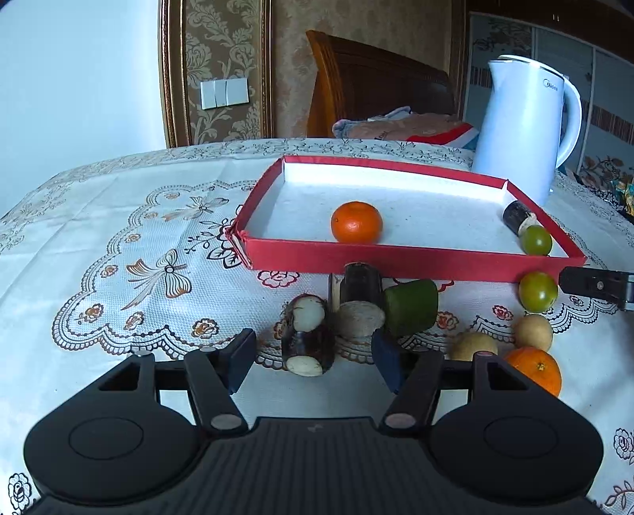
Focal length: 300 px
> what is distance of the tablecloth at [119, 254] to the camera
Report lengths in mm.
around 236 millimetres
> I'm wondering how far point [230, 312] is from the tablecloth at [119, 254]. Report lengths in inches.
around 5.6 inches
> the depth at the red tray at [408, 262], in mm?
around 205 millimetres
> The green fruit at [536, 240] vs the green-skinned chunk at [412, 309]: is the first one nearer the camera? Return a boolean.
false
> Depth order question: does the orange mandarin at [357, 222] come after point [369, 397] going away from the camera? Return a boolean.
true
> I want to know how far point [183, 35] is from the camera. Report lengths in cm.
around 59.3 centimetres
